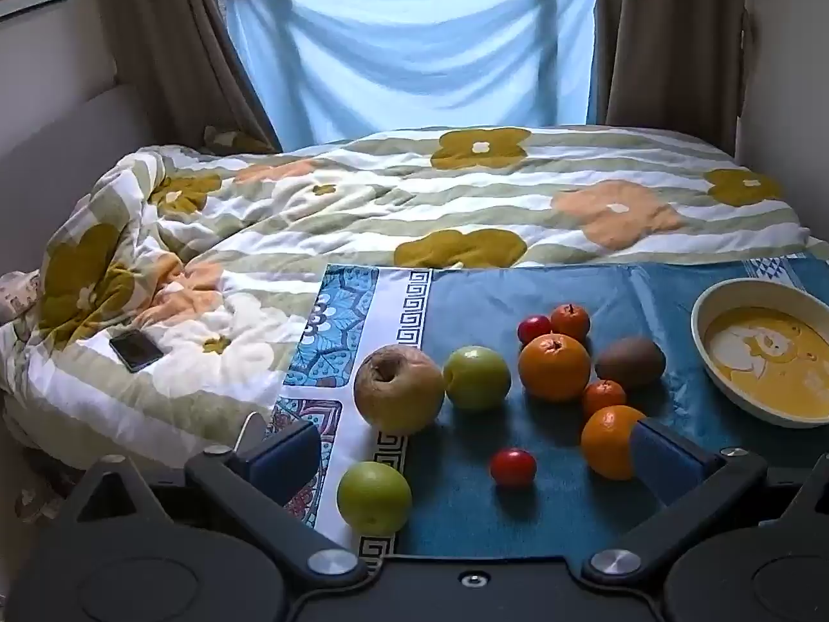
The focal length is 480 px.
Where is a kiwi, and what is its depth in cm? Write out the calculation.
Pixel: (631, 361)
Edge pixels: (622, 338), (637, 386)
Size in the image = sqrt((637 - 622)**2 + (386 - 338)**2) = 50 px
Physical size ~ 4.4 cm
Distance from the camera = focal length * physical size / size in the image = 480 * 4.4 / 50 = 42.2 cm
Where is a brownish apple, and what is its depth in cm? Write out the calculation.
Pixel: (398, 387)
Edge pixels: (366, 358), (431, 422)
Size in the image = sqrt((431 - 366)**2 + (422 - 358)**2) = 91 px
Physical size ~ 7.2 cm
Distance from the camera = focal length * physical size / size in the image = 480 * 7.2 / 91 = 38.0 cm
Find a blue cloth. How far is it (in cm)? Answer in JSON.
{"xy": [345, 53], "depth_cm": 149.1}
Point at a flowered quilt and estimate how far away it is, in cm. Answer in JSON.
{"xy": [205, 254], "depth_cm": 100.8}
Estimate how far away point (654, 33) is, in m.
1.298
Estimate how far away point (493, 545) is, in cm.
31.0
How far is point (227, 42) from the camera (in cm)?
133.5
